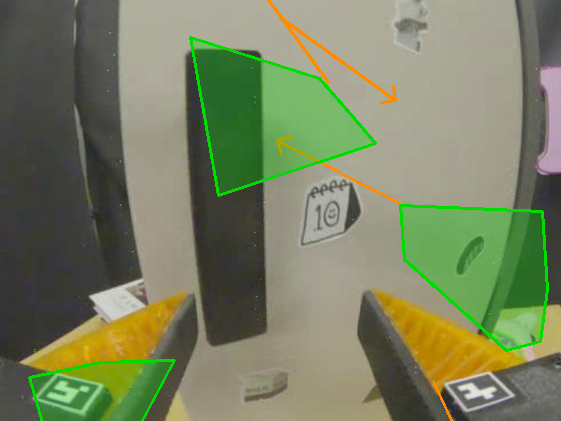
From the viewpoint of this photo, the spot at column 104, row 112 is 97.3 cm away.
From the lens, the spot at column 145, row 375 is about 9.5 cm away.
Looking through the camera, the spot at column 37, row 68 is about 78.2 cm away.
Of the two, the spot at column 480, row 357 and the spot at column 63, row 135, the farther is the spot at column 63, row 135.
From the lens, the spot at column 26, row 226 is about 86.8 cm away.
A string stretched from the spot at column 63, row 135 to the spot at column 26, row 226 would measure 32.4 cm.
